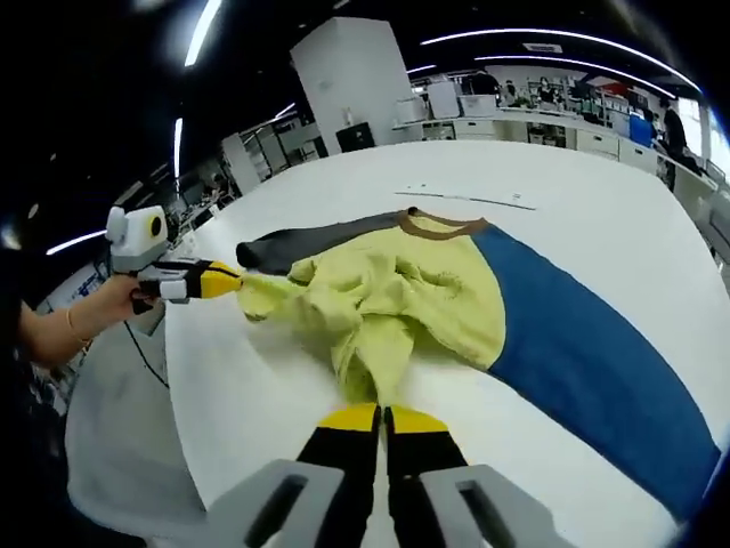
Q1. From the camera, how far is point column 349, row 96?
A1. about 83.5 inches

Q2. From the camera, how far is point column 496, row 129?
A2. about 64.3 inches

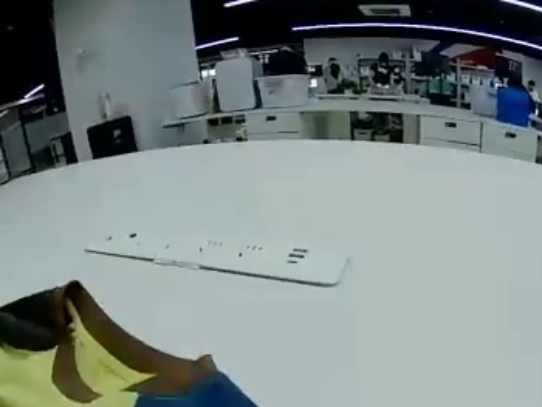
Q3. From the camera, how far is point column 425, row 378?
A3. about 5.6 inches

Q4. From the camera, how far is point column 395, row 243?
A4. about 11.1 inches

